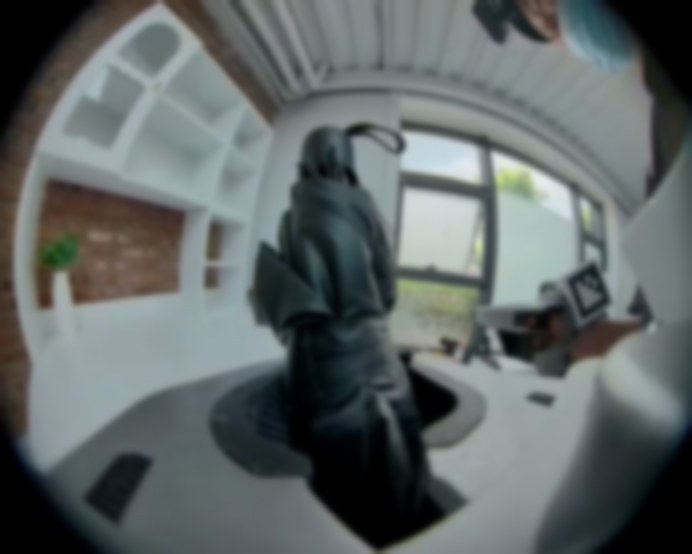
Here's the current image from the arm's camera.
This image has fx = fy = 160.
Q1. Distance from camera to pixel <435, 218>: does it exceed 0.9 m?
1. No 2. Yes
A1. 2. Yes

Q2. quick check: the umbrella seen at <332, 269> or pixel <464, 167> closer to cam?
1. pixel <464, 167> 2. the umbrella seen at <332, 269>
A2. 2. the umbrella seen at <332, 269>

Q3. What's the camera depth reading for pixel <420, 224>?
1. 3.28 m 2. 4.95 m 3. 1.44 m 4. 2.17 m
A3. 3. 1.44 m

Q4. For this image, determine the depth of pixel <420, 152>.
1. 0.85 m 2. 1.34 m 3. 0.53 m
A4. 2. 1.34 m

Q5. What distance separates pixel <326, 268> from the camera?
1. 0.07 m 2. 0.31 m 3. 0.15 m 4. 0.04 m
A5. 1. 0.07 m

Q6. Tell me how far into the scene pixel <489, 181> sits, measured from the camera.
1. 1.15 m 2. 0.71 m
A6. 1. 1.15 m

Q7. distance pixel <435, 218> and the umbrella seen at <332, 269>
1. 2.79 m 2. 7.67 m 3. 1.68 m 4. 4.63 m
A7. 3. 1.68 m

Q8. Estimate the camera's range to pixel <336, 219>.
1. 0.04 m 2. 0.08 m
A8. 2. 0.08 m

